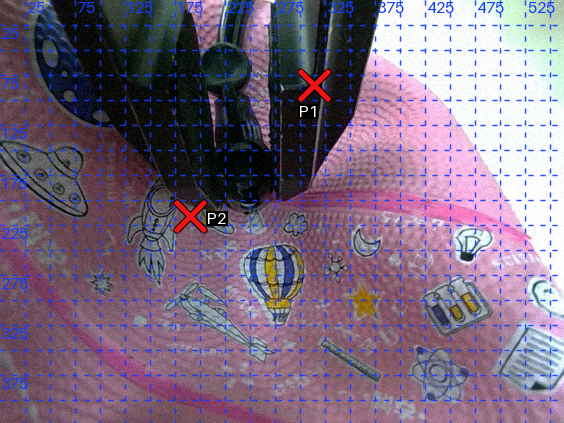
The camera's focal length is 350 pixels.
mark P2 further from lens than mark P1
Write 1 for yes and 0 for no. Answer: 1
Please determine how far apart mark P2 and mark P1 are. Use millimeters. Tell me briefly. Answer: ~55 mm
